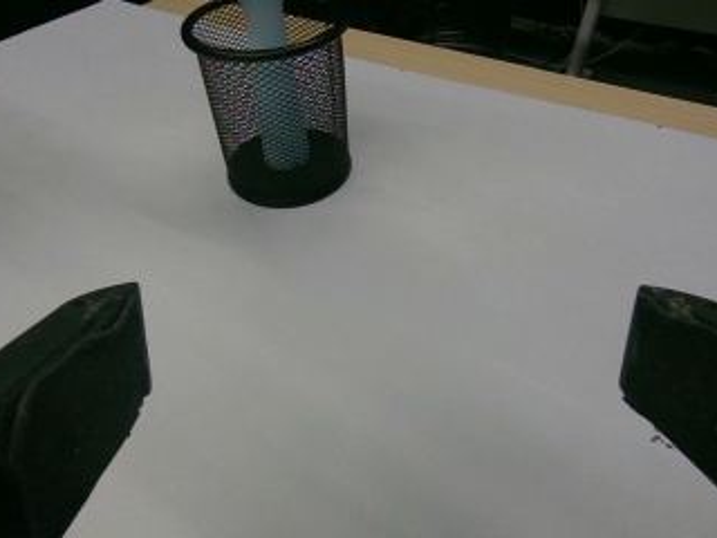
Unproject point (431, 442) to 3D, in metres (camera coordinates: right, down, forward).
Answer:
(0.029, 0.071, 0.199)

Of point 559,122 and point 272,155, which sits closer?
point 272,155

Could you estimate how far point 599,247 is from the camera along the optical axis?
0.27 meters

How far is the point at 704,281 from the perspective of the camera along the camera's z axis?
0.830 feet

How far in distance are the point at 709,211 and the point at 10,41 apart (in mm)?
634

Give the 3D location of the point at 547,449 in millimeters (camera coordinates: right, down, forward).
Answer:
(75, 72, 197)

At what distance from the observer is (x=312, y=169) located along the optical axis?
0.29 metres

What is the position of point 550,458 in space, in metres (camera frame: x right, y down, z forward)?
(0.075, 0.075, 0.194)

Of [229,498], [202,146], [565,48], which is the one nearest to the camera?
[229,498]

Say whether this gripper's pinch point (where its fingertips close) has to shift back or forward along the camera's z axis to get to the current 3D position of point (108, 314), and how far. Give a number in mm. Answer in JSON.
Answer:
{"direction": "back", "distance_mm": 41}

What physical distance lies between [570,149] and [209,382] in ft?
0.89

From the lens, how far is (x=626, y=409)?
0.679 feet

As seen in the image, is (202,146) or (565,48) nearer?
(202,146)

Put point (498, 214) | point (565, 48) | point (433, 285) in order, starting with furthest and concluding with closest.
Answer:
point (565, 48) > point (498, 214) > point (433, 285)

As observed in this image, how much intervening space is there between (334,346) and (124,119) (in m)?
0.28

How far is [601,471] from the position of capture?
190 millimetres

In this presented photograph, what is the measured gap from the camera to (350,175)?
31.9 centimetres

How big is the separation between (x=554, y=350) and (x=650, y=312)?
0.16 m

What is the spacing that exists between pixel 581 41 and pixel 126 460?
166.2 centimetres

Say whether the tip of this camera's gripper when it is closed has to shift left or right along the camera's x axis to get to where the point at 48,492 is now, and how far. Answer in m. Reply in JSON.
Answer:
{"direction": "left", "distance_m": 0.042}

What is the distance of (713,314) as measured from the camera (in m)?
0.07

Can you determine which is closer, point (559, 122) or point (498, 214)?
point (498, 214)

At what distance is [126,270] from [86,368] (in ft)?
0.74

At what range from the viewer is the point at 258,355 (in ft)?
0.75

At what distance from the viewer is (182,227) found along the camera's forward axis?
0.29 meters

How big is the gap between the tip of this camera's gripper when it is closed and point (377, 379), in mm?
115

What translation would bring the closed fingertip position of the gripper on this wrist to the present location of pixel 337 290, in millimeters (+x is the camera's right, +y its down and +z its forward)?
(-16, 5, 142)
